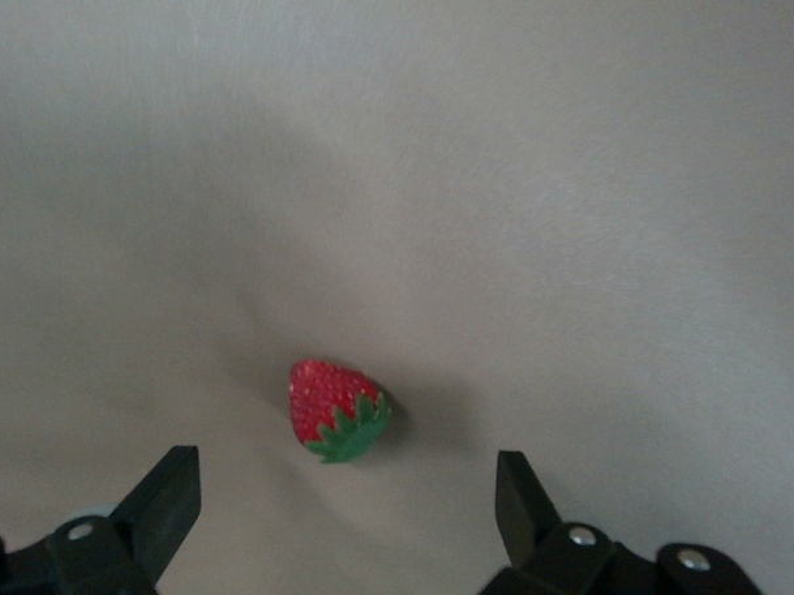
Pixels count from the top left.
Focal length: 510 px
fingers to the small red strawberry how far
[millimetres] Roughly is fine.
24 mm
